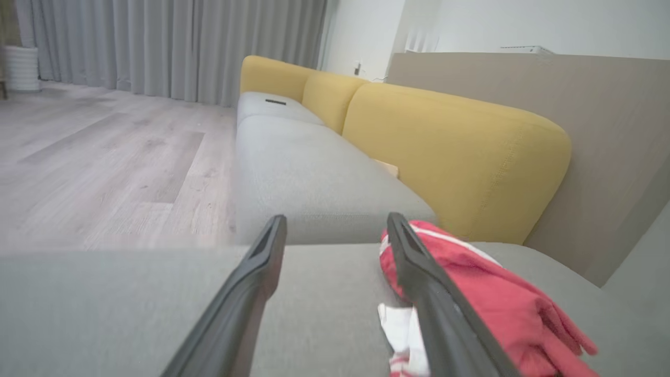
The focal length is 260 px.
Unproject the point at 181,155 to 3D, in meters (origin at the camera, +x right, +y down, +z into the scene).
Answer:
(-0.952, -0.274, 1.569)

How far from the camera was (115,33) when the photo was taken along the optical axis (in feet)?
8.47

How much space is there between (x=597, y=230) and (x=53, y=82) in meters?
4.33

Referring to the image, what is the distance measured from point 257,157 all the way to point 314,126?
675 mm

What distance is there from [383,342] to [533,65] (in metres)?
1.11

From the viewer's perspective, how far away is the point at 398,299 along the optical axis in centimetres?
34.3

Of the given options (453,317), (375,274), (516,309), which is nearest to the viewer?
(453,317)

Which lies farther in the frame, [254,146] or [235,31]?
[235,31]

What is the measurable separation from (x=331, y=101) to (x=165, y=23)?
2.35 meters

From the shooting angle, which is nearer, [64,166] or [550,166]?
[550,166]

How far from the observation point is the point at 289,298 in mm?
307

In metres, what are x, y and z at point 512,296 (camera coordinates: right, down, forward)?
(0.181, 0.099, 0.255)

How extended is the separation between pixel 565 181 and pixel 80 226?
62.88 inches

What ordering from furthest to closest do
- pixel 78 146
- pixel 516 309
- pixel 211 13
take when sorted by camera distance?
pixel 211 13
pixel 78 146
pixel 516 309

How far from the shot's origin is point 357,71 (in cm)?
221.9

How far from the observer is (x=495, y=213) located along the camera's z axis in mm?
736

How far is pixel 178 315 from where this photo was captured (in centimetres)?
25.8

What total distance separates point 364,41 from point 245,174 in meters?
1.91

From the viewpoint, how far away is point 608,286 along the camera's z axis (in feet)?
2.75

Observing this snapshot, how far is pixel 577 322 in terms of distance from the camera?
0.39 m

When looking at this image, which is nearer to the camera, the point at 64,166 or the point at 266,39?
the point at 64,166

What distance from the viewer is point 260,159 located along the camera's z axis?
2.688 feet

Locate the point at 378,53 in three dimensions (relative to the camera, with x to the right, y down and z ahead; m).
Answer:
(0.323, -1.097, 1.891)
